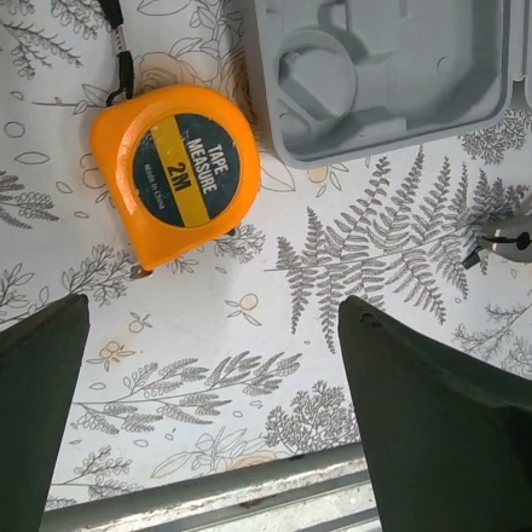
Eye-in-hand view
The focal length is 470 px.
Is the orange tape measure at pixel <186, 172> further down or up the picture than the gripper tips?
up
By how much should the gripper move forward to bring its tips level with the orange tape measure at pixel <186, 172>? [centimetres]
4.8 centimeters
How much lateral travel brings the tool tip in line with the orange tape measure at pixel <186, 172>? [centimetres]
left 0.9 centimeters
